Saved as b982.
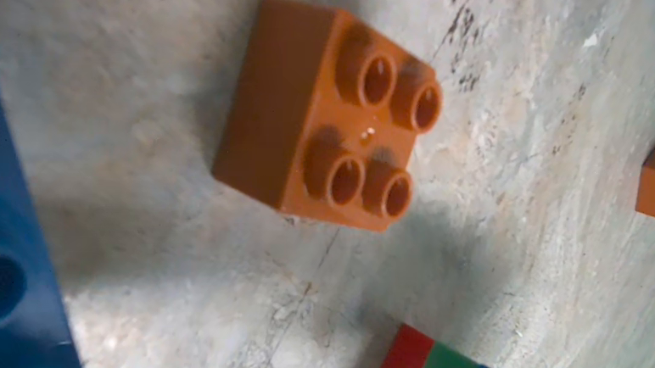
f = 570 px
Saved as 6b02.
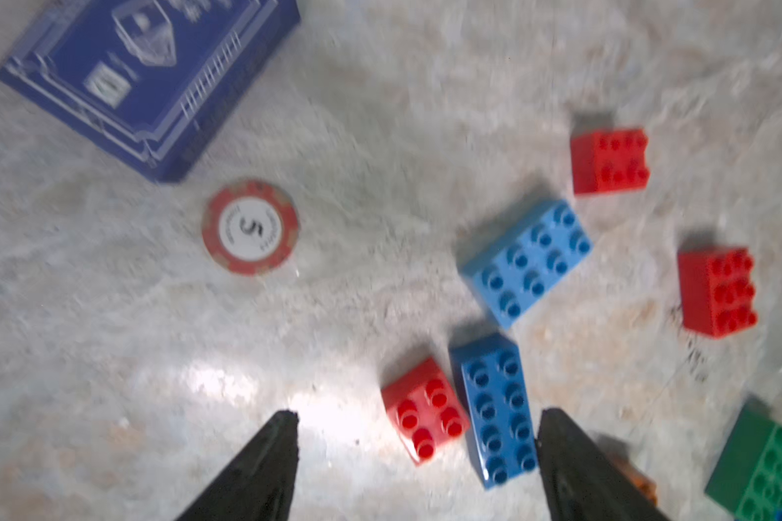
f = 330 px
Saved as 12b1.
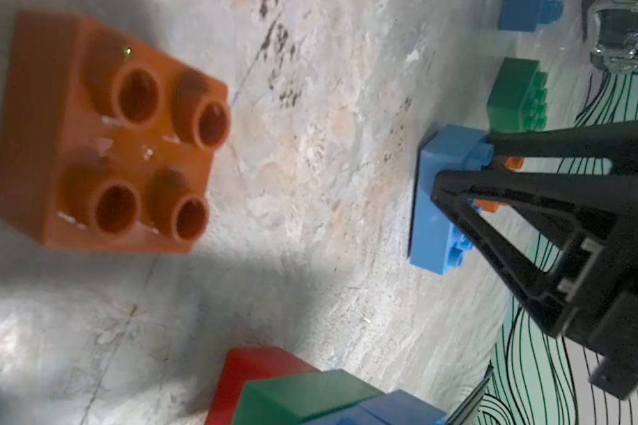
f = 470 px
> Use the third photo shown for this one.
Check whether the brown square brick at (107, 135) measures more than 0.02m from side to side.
yes
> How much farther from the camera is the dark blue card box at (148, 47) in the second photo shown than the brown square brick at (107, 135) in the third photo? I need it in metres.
0.050m
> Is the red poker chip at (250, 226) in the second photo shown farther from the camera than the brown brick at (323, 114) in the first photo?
yes
